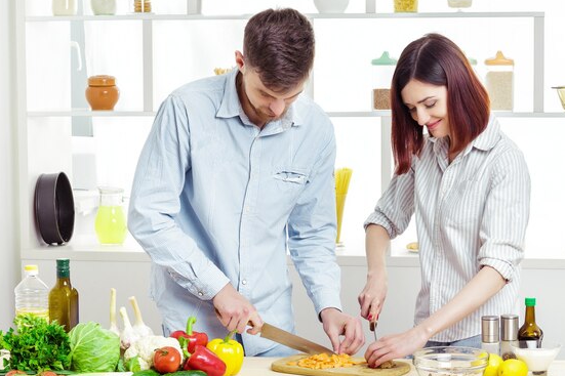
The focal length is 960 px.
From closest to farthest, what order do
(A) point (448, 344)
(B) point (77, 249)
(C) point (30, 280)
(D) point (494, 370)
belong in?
(D) point (494, 370)
(A) point (448, 344)
(C) point (30, 280)
(B) point (77, 249)

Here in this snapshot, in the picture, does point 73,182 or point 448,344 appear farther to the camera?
point 73,182

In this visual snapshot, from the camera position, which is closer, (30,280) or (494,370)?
(494,370)

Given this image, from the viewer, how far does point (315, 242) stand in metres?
2.68

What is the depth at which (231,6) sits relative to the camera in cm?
417

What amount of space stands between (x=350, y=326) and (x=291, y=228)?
366mm

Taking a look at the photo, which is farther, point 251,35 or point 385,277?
point 385,277

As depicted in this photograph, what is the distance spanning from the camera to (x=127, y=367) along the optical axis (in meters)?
2.17

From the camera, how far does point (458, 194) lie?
2.53 metres

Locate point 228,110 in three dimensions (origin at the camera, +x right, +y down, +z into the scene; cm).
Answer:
(-14, -20, 251)

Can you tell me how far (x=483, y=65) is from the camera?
13.2ft

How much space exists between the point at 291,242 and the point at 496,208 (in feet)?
1.98

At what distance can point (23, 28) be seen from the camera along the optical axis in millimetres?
3907

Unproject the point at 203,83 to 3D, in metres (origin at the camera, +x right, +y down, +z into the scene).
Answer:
(-0.21, -0.28, 2.58)

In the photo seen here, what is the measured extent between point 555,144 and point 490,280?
75.4 inches

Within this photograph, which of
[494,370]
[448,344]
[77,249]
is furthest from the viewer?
[77,249]

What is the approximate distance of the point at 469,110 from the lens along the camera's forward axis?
250 cm

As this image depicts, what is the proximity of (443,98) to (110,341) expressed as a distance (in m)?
1.05

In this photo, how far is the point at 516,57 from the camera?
13.4 ft

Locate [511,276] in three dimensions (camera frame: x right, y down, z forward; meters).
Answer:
(0.58, 0.22, 2.43)

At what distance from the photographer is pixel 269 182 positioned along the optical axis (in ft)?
8.41

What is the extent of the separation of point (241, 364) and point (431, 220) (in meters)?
0.68

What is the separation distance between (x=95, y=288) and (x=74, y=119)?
0.92m
